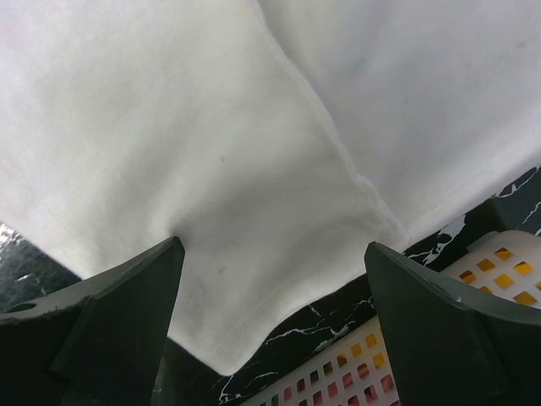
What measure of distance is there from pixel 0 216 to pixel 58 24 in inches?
3.06

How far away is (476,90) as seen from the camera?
141 millimetres

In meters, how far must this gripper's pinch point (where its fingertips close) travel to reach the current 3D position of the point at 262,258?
0.017

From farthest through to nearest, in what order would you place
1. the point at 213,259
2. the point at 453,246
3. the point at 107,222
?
the point at 453,246 > the point at 213,259 > the point at 107,222

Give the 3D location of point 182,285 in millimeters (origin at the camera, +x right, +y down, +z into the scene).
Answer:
(-45, 38, 161)

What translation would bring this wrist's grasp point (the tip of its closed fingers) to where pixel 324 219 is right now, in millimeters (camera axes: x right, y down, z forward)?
(26, -13, 10)

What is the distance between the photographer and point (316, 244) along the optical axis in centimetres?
16.7

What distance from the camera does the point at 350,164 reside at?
148 millimetres

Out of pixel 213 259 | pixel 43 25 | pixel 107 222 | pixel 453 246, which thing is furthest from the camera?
pixel 453 246

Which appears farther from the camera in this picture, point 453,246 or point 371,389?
point 453,246

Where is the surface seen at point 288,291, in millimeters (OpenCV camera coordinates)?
(8, 45, 176)

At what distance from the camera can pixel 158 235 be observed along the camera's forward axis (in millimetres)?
147

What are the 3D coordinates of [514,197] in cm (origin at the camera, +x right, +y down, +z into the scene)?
(13.2, -0.5, 18.0)

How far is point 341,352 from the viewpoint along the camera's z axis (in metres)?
0.192

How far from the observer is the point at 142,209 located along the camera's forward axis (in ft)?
0.461

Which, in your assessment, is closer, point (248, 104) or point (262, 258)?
point (248, 104)

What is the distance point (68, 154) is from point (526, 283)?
7.87 inches

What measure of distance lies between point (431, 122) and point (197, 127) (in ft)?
0.330

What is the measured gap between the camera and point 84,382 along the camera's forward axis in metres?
0.075

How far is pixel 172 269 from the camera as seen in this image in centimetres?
13.7

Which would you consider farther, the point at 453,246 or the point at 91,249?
the point at 453,246

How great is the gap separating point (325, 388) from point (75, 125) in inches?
6.84

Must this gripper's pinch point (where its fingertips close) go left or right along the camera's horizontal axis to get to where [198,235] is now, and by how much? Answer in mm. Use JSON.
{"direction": "left", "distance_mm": 33}

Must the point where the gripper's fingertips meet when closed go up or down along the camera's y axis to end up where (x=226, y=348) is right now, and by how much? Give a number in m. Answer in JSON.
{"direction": "down", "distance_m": 0.058}

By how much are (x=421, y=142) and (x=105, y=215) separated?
5.55 inches

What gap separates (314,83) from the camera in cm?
12.7
